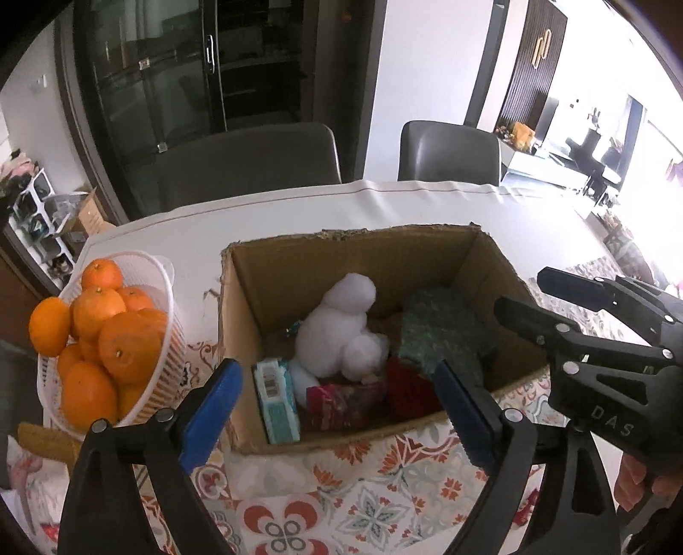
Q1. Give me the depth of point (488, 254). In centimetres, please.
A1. 22.0 cm

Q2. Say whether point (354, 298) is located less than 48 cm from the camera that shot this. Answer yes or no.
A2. Yes

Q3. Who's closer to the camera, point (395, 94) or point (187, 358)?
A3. Point (187, 358)

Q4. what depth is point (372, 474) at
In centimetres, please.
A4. 22.3 cm

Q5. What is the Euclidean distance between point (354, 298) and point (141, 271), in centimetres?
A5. 28.9 cm

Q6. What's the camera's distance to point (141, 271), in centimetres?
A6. 28.3 cm

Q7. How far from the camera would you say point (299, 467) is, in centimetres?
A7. 22.4 cm

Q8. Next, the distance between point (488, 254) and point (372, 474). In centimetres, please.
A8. 25.0 cm

